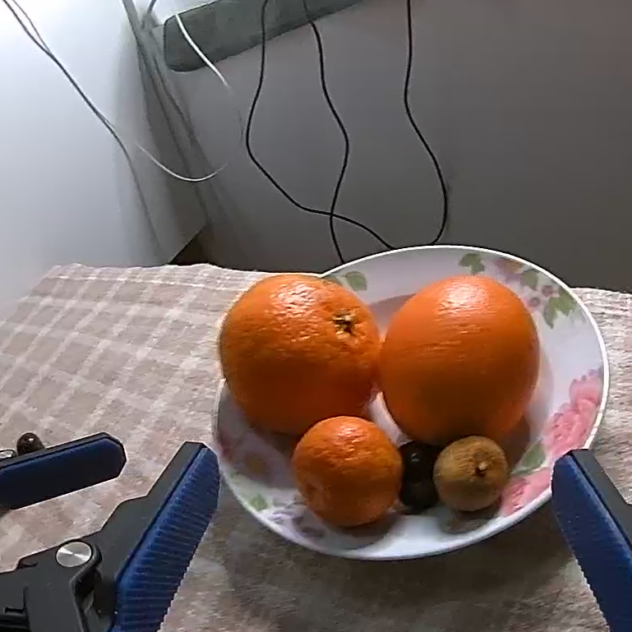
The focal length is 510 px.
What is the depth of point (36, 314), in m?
0.411
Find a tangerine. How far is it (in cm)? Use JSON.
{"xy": [347, 470], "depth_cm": 16.4}
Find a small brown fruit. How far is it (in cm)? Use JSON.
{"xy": [470, 472], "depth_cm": 16.2}
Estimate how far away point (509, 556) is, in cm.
17.7
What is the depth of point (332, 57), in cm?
49.9
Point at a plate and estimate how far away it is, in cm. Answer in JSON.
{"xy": [583, 326], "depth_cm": 21.6}
